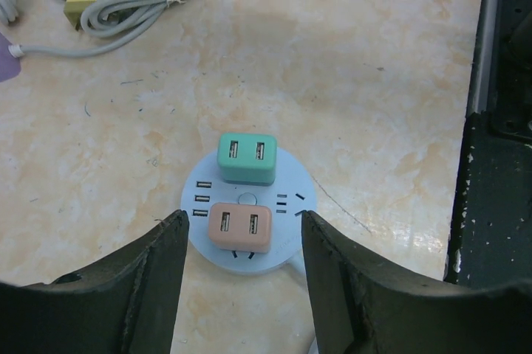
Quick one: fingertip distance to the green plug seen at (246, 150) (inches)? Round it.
3
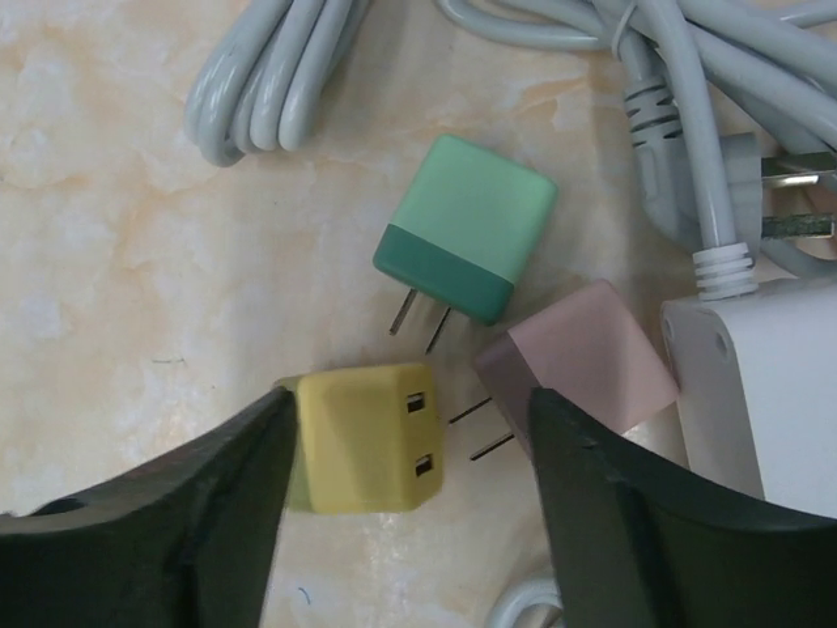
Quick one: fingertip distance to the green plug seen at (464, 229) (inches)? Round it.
2
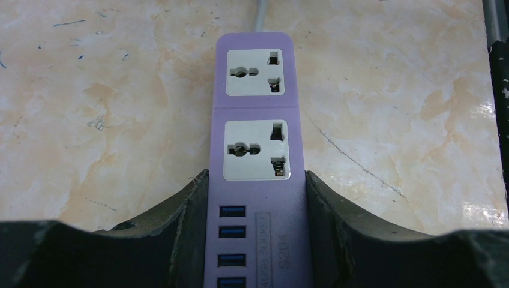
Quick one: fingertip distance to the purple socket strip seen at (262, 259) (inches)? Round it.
2
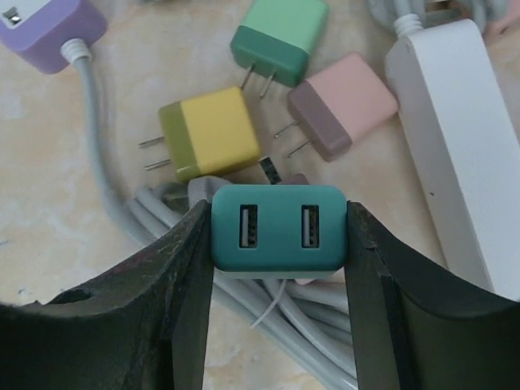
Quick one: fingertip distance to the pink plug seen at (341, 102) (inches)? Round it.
4
